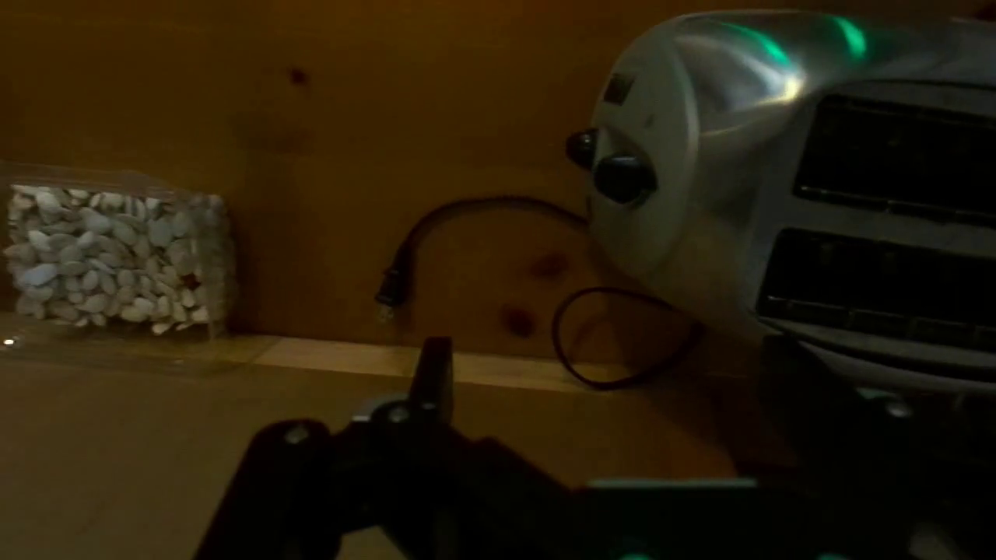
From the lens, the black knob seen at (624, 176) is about 0.25m away.
